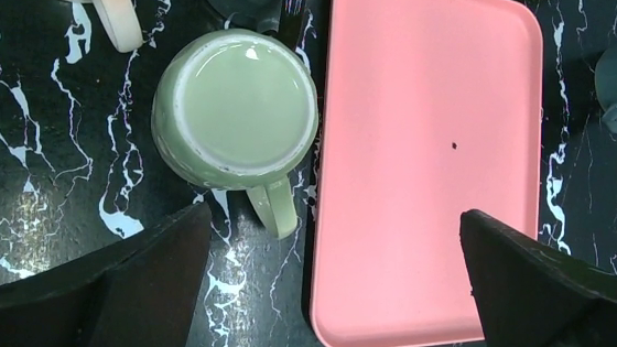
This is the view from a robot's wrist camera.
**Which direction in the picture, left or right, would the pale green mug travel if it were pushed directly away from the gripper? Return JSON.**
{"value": "left"}

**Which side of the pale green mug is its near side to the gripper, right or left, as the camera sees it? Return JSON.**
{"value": "right"}

